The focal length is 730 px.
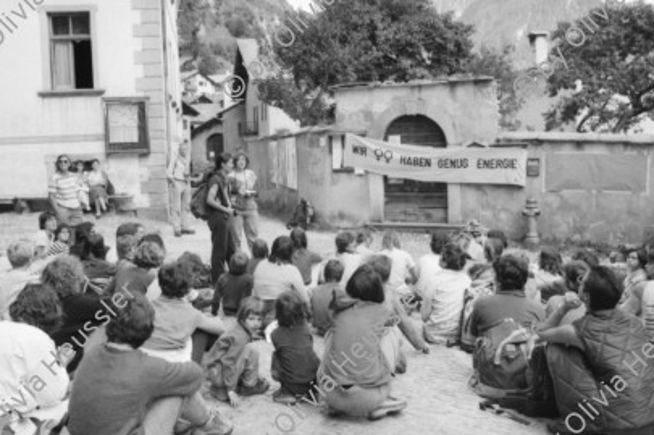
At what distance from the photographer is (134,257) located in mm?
6416

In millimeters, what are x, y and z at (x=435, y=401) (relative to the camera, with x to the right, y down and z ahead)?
(847, 1439, 5773)

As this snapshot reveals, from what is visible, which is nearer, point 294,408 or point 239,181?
point 294,408

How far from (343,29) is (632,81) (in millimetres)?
12563

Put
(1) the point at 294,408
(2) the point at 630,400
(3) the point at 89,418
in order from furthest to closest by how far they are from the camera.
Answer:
(1) the point at 294,408 → (2) the point at 630,400 → (3) the point at 89,418

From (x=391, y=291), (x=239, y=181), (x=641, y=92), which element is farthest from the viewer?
(x=641, y=92)

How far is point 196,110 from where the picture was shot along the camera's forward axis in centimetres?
5605

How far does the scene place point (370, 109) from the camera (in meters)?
15.6

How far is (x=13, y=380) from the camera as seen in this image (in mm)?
4480

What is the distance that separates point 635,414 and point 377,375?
5.58 feet

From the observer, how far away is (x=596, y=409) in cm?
480

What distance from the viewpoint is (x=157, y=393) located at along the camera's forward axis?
4090 millimetres

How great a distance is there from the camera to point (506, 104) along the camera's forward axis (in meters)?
36.8

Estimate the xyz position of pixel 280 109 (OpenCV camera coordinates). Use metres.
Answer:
(-2.27, -5.25, 35.28)

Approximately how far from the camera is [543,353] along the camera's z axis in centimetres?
526

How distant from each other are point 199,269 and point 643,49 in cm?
2435

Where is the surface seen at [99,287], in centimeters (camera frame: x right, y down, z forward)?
(-207, 63, 665)

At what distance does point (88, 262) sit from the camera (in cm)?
702

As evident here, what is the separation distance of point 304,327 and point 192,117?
5138cm

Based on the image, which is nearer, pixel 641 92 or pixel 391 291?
pixel 391 291

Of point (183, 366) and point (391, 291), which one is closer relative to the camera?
point (183, 366)

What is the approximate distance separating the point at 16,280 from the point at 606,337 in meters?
4.90

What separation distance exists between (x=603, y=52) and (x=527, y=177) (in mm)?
15318
